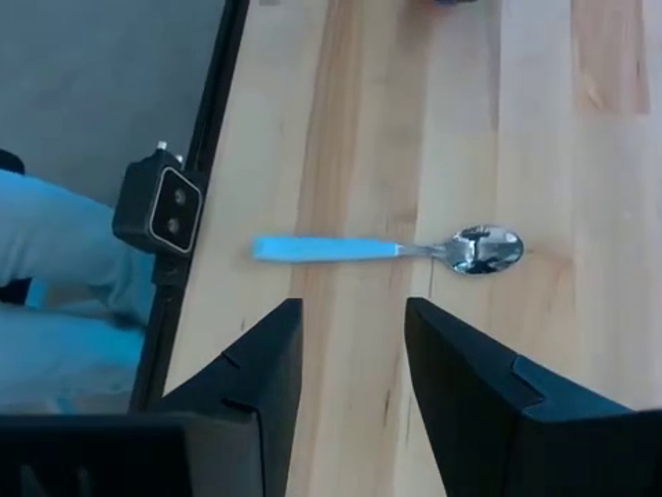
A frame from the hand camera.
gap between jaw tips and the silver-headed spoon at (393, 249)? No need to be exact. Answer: 16 centimetres in a straight line.
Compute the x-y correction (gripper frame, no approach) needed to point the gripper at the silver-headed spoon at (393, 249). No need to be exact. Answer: It's 3 centimetres to the right and 4 centimetres down.
